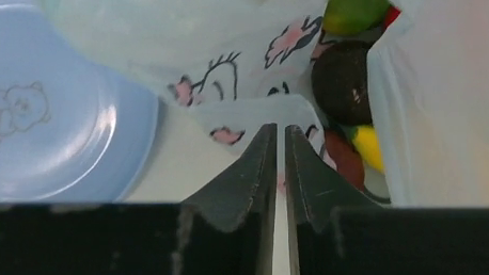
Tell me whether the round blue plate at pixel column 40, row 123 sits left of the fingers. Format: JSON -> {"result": true}
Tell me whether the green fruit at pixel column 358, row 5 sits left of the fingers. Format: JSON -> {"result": false}
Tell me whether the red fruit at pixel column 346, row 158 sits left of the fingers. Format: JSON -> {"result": false}
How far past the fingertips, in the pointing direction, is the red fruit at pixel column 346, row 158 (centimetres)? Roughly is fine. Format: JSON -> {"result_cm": 7}
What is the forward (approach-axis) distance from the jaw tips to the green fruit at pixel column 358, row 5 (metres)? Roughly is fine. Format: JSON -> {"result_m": 0.16}
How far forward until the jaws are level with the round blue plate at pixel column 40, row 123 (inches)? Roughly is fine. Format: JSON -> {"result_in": 3}
